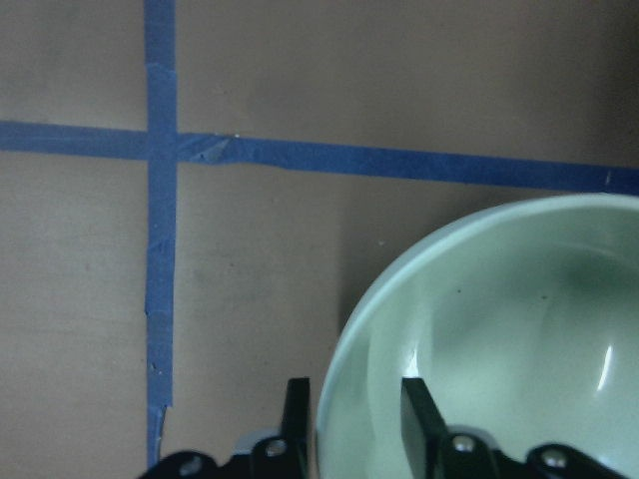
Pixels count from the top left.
**Could you estimate how far the point at (100, 424) is from the camera?**
18.8 centimetres.

**Distance from the point at (246, 212) to the point at (241, 101)?**
3.8 centimetres.

**The point at (241, 101): more than 30 centimetres from the lens or not?**
No.

**Camera distance of the point at (246, 212)?**
16.8 centimetres.

**How far does the camera sit from the point at (115, 410)?**
18.6 centimetres.

**How far is the point at (100, 424) to the point at (382, 128)?**
16.1 centimetres.

